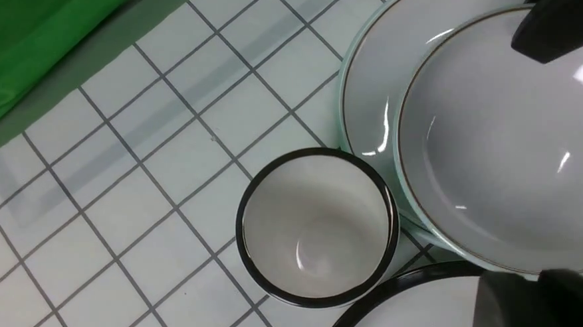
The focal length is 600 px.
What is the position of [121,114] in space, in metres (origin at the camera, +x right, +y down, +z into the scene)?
(-0.112, -0.032, 0.397)

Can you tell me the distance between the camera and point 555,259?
306 millimetres

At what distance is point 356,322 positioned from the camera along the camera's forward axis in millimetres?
313

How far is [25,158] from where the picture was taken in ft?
1.30

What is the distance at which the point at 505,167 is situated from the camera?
34.4 centimetres

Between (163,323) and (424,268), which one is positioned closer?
(424,268)

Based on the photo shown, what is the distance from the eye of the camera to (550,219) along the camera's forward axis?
0.33m

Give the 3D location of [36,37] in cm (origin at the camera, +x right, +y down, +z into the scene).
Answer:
(-17.1, -8.5, 40.6)

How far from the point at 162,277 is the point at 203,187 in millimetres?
59

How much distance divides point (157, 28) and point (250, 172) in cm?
12.5

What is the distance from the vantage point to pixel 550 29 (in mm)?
277

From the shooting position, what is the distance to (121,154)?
38.8cm

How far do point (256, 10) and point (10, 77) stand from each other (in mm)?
170

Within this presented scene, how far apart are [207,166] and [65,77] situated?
0.12m

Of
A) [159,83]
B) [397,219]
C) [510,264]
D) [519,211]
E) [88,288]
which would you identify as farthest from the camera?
[159,83]

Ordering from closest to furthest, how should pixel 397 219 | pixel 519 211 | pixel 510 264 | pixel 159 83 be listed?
1. pixel 397 219
2. pixel 510 264
3. pixel 519 211
4. pixel 159 83

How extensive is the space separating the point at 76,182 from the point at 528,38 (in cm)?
28.0

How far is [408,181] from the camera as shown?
316 mm

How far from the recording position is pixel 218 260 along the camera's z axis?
14.09 inches

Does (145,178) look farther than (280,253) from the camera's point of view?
Yes

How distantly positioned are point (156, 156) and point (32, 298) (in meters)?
0.11

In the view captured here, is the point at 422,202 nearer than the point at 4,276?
Yes

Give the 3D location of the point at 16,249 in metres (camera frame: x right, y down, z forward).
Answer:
(-0.173, 0.054, 0.380)
